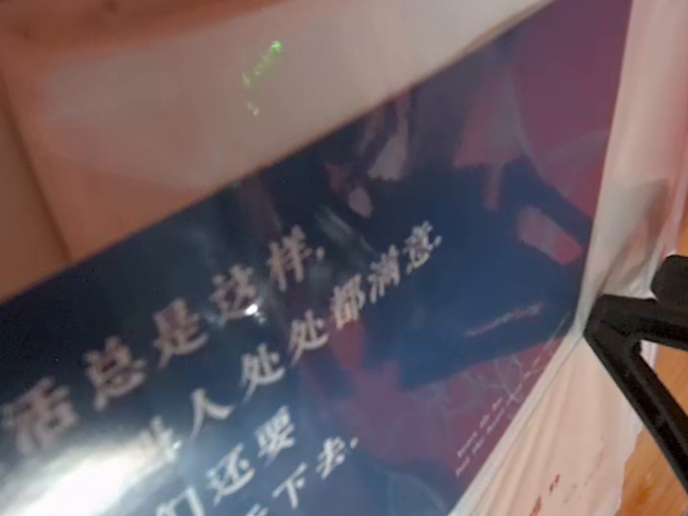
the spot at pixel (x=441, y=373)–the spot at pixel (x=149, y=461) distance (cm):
7
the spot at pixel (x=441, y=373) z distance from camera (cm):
13
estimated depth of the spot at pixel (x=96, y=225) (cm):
7
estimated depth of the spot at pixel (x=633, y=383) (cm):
19
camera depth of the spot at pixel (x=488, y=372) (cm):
15
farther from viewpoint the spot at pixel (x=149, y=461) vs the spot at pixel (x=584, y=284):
spot at pixel (x=584, y=284)
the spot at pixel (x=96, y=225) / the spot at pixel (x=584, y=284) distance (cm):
15
